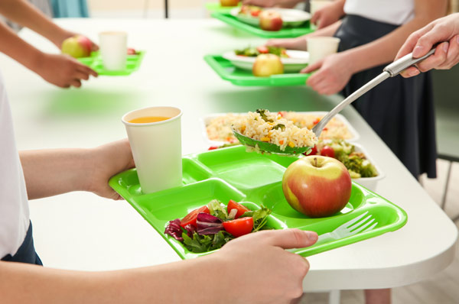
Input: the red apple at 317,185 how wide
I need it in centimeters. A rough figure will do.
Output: 8
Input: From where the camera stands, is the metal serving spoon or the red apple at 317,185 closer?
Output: red apple
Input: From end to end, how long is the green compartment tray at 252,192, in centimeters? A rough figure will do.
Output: 36
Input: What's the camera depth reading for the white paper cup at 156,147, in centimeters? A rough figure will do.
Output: 91
